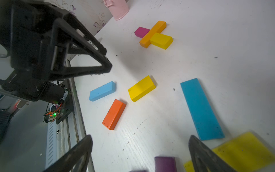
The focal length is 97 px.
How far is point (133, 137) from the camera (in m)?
0.188
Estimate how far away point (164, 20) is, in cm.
31.6
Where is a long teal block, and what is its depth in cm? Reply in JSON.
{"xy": [201, 108], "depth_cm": 14.8}
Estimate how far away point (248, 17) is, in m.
0.191
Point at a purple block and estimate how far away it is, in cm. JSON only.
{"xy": [165, 164], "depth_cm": 13.8}
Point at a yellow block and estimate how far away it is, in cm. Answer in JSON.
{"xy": [244, 150], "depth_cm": 11.0}
